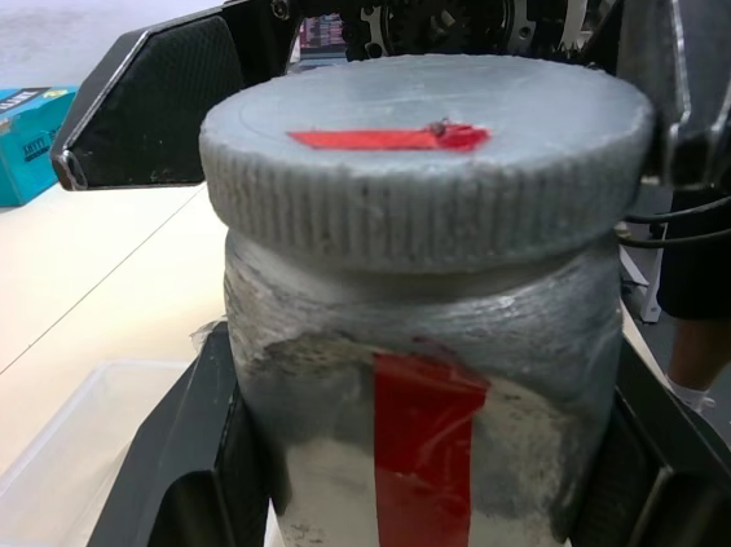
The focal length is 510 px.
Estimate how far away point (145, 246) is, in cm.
48.7
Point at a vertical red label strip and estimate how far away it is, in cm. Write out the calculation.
Pixel: (426, 397)
Opposite edges: (375, 470), (470, 470)
Span in pixels = 470 - 375 = 95 px
Physical span ≈ 1.1 cm
Depth = focal length · physical span / span in pixels = 510 · 1.1 / 95 = 5.9 cm
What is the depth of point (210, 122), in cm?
6.0
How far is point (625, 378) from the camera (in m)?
0.066
